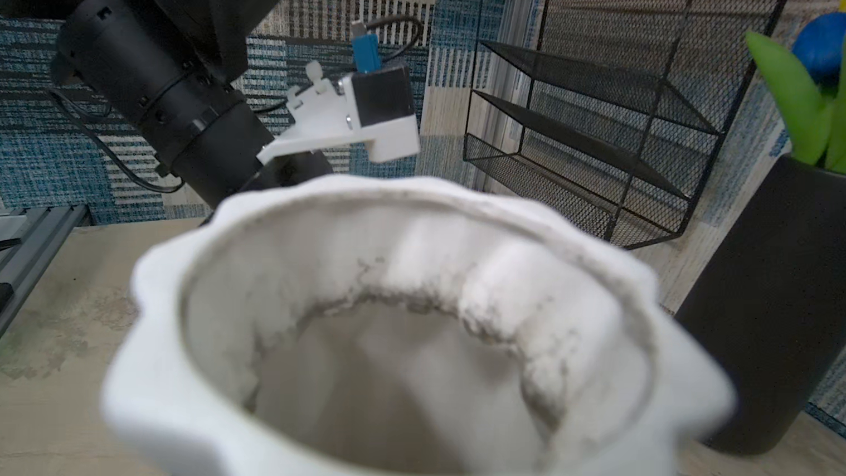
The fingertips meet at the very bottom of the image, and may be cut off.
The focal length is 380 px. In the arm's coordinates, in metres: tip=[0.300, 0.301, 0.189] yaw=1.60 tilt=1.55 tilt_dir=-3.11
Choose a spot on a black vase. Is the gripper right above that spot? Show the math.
Black vase: at (797, 271)
Where the gripper would land: (376, 470)
Error right in the image ≈ 0.281 m
Error up in the image ≈ 0.154 m
Image right, in the arm's axes = (cos(yaw), sin(yaw)) = (cos(1.60), sin(1.60)) = (-0.029, 1.000)
Image up, in the arm's axes = (-sin(yaw), cos(yaw)) = (-1.000, -0.029)
Move = error right × image right + error up × image up = 0.281 × (-0.029, 1.000) + 0.154 × (-1.000, -0.029) = (-0.162, 0.277) m
Goal = tip + move = (0.300, 0.301) + (-0.162, 0.277) = (0.138, 0.578) m
Distance to move = √((-0.162)² + 0.277²) = 0.321 m
Lined up (within 0.02 m)? 0.321 ≥ 0.02, so no
